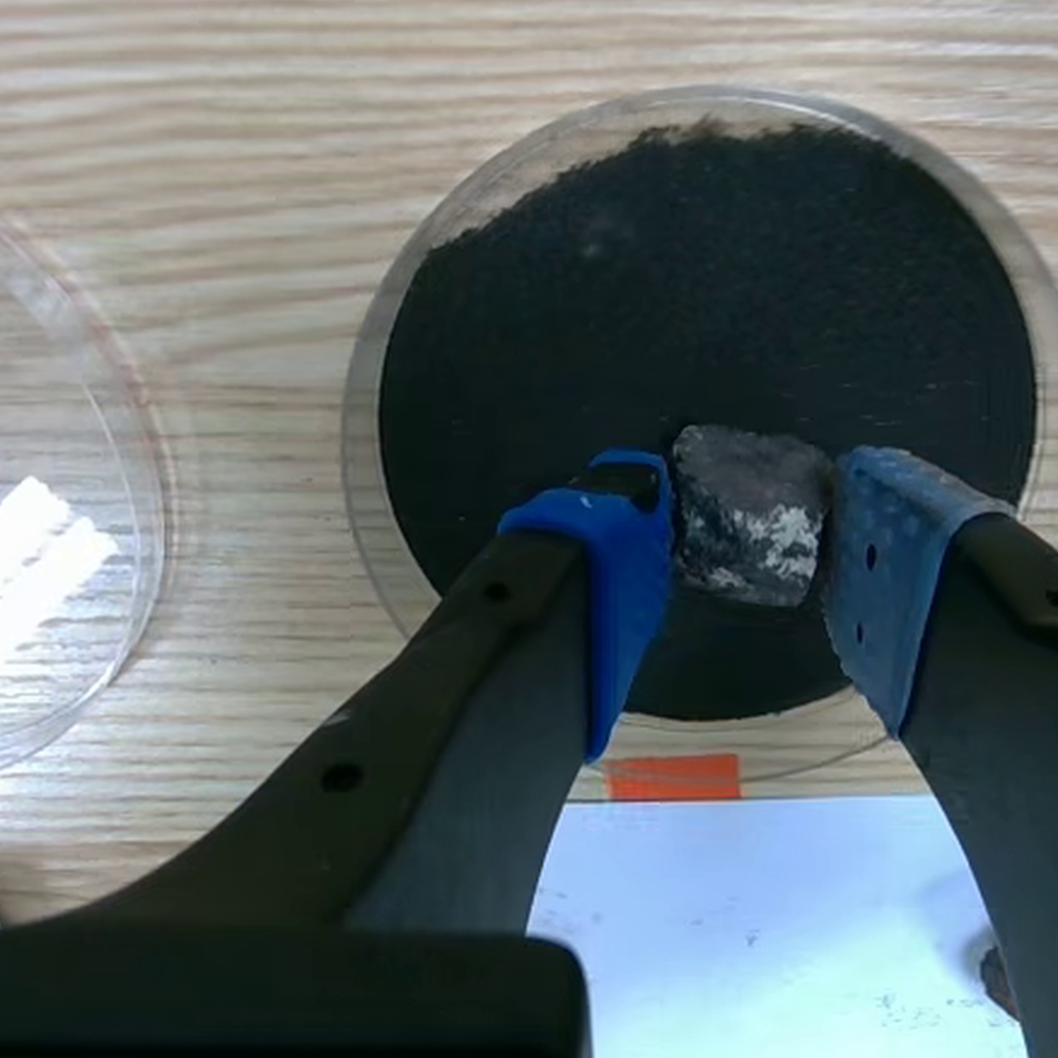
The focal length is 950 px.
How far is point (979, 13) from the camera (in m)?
0.107
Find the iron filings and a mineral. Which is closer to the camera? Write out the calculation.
Iron filings: pixel (708, 293), depth ≈ 11.6 cm
Mineral: pixel (750, 515), depth ≈ 13.6 cm
Depths: 11.6 < 13.6
Closer: iron filings
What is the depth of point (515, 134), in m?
0.110
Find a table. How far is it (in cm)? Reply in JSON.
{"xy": [614, 3], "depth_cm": 10.5}
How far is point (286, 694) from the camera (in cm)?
14.0
